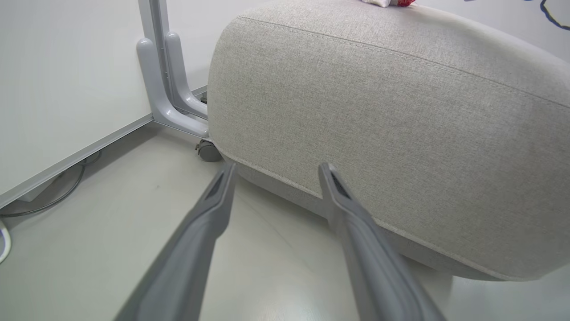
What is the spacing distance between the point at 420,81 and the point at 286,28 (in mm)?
163

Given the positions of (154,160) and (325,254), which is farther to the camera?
(154,160)

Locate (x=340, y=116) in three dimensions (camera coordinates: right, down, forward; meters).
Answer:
(0.067, -0.045, 0.257)

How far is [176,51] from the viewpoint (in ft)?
1.693

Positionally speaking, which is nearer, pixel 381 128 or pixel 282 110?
pixel 381 128

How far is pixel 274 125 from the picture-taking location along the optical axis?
0.995ft

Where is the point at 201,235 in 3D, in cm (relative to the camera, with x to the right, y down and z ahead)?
(-2.7, 2.6, 7.0)

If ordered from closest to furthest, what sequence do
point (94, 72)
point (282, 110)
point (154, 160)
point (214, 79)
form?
point (282, 110)
point (214, 79)
point (94, 72)
point (154, 160)

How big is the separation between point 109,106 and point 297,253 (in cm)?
45.8

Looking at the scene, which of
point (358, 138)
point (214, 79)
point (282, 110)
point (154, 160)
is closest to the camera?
point (358, 138)

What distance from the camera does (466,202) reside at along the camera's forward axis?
23.9 cm

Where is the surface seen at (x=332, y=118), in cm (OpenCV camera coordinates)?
(5.9, -4.3, 26.2)

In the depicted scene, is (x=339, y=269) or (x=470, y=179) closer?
(x=470, y=179)

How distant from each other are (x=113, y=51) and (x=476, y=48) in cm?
54.8

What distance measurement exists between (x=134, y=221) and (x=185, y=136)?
10.52 inches

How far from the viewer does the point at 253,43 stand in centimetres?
27.7

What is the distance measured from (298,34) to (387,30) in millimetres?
101

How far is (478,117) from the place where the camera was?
0.674 ft

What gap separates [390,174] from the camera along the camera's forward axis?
0.867 ft

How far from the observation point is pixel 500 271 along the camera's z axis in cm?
26.5

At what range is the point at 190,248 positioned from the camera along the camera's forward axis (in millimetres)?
65

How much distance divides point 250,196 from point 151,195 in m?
0.201

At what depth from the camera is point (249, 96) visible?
0.300 metres
